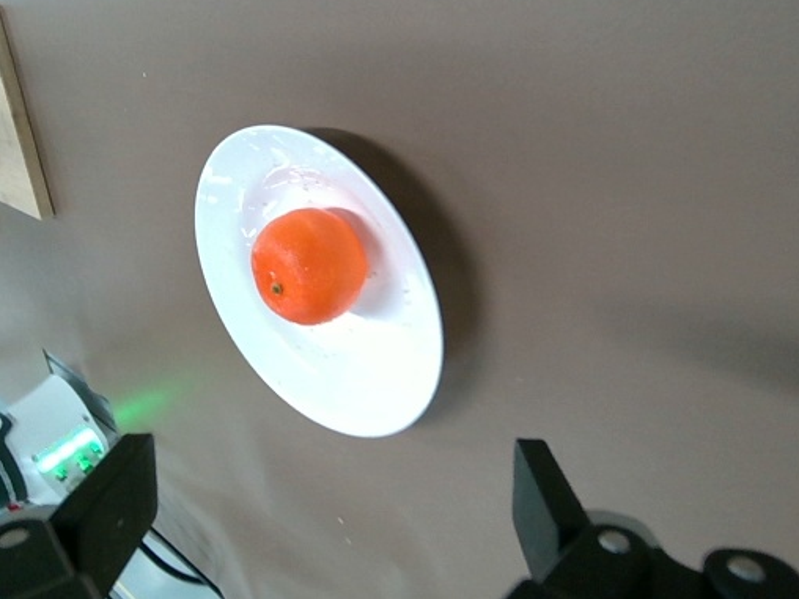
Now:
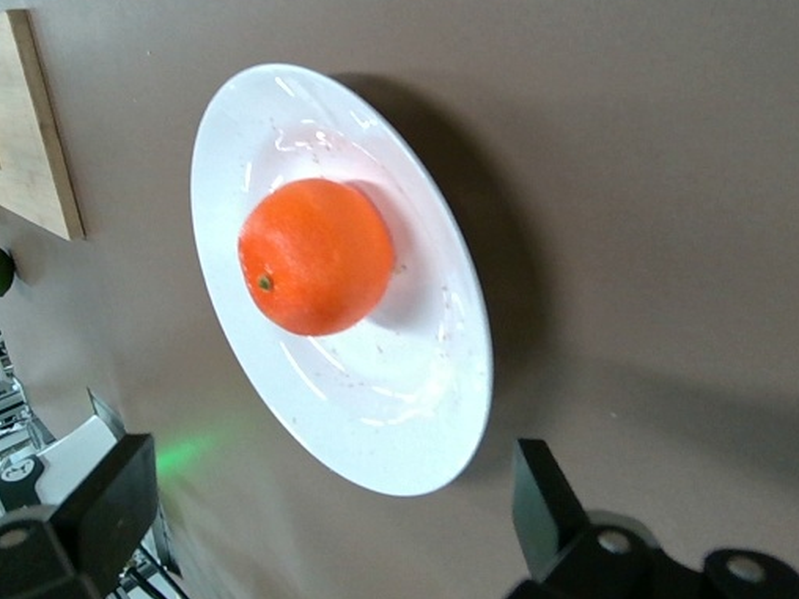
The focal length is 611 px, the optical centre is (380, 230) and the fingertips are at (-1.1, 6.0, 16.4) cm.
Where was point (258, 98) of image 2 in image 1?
[262, 145]
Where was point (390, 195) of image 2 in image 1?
[366, 222]
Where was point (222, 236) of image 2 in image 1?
[221, 240]
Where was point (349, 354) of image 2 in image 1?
[327, 333]
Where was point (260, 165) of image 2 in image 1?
[257, 188]
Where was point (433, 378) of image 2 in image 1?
[395, 351]
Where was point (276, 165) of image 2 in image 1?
[270, 189]
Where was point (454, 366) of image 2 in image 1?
[412, 345]
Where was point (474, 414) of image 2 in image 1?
[429, 380]
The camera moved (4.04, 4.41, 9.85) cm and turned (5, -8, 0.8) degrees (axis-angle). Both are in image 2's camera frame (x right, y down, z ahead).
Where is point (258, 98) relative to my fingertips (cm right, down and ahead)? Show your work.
Same point in image 1: (262, 145)
Lens distortion: small
Corrected for the turn = (262, 145) rotated by (-5, 8, -0.8) degrees = (349, 201)
Disparity in y = 201 - 98 = 103 px
Pixels from centre = 201 - 230 = -29 px
Depth = (focal length × move down - pixels from centre × move ahead) / disparity = (611 × 4.41 - (-29) × 9.85) / 103 = (2694.51 - (-285.65)) / 103 = 2980.16 / 103 = 28.9 cm
Right of the camera = (x - centre x) × depth / focal length = (258 - 380) × 28.9 / 611 = -5.8 cm
Down from the camera = (y - centre y) × depth / focal length = (98 - 230) × 28.9 / 611 = -6.2 cm
From the fingertips = (right, down, depth) - fingertips = (-5.8, -6.2, 28.9) - (-1.1, 6.0, 16.4) = (-4.7, -12.2, 12.5) cm
Between the fingers? no
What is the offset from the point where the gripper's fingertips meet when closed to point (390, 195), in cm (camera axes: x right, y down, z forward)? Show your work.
Same point in image 1: (366, 222)
Lens distortion: small
Corrected for the turn = (366, 222) rotated by (-5, 8, -0.8) degrees = (452, 275)
Disparity in y = 275 - 195 = 80 px
Pixels from centre = 275 - 230 = 45 px
Depth = (focal length × move down - pixels from centre × move ahead) / disparity = (611 × 4.41 - 45 × 9.85) / 80 = (2694.51 - 443.25) / 80 = 2251.26 / 80 = 28.1 cm
Right of the camera = (x - centre x) × depth / focal length = (390 - 380) × 28.1 / 611 = 0.5 cm
Down from the camera = (y - centre y) × depth / focal length = (195 - 230) × 28.1 / 611 = -1.6 cm
From the fingertips = (right, down, depth) - fingertips = (0.5, -1.6, 28.1) - (-1.1, 6.0, 16.4) = (1.6, -7.6, 11.7) cm
Between the fingers? no
